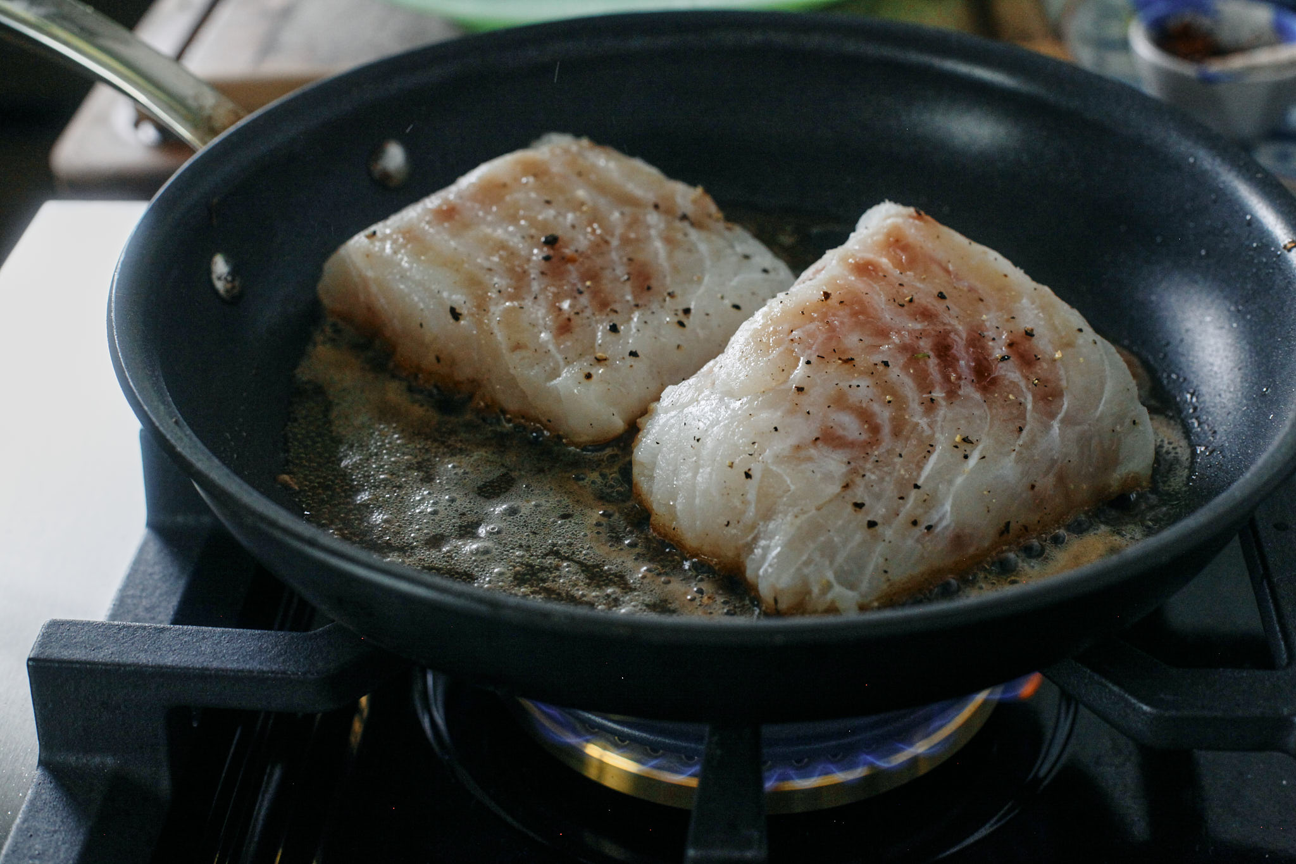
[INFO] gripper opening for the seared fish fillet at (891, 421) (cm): 7.2
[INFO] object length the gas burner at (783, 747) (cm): 9.7
